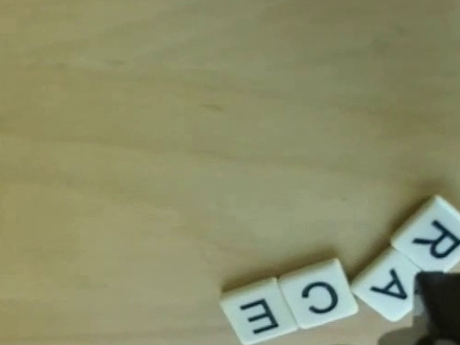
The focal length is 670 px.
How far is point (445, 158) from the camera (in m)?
0.178
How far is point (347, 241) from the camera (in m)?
0.190
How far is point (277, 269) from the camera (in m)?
0.194
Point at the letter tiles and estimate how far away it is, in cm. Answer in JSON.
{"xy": [317, 296], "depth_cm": 19.4}
